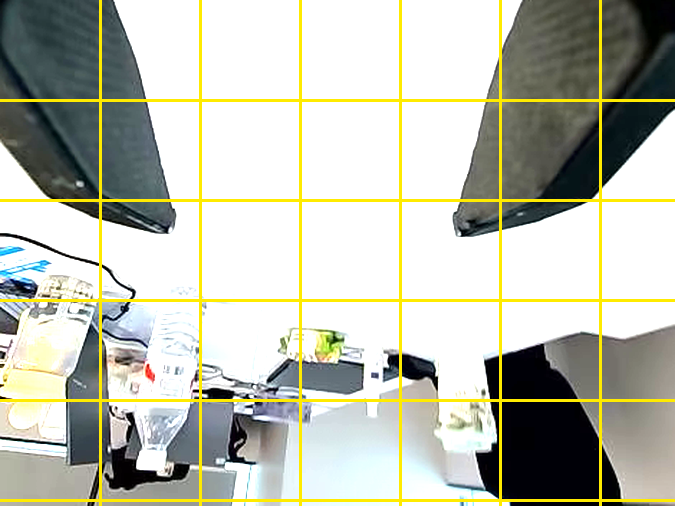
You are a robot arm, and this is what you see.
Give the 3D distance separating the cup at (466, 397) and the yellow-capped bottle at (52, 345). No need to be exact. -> around 0.57 metres
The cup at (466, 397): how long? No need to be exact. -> around 0.16 metres
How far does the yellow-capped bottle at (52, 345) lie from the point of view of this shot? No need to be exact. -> around 0.56 metres
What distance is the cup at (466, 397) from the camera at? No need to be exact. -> around 0.64 metres
